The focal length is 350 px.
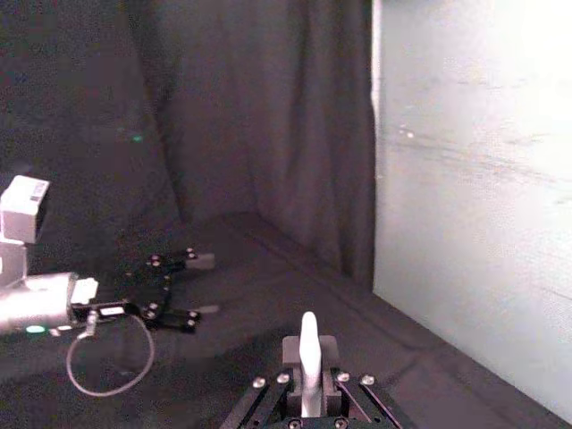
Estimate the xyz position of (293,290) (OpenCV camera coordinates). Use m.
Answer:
(0.013, 0.123, 0.576)

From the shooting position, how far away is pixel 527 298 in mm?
647

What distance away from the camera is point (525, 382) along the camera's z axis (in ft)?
2.283

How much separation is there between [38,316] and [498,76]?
742 millimetres

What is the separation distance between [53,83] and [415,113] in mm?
727

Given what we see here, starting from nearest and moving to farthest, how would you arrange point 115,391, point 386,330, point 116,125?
point 115,391 < point 386,330 < point 116,125

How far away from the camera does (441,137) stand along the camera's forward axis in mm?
717

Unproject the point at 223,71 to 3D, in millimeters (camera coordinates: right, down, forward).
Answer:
(-135, -316, 768)

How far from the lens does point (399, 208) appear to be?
865 millimetres

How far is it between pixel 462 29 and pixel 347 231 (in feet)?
1.697

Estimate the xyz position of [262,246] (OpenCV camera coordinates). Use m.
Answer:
(-0.048, 0.064, 0.729)

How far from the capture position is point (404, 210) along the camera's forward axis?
855 mm

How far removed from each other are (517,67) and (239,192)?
0.621 meters

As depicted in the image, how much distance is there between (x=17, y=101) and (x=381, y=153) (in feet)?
2.531

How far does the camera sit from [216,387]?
1.336 feet

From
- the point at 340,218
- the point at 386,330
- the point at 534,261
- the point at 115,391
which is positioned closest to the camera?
the point at 115,391

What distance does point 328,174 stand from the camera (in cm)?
90.2

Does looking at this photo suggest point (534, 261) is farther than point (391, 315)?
Yes

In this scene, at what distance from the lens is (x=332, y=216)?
945mm

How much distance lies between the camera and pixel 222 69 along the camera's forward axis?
2.512 ft

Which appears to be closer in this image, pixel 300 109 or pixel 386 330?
pixel 386 330

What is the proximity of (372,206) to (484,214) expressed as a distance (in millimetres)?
278
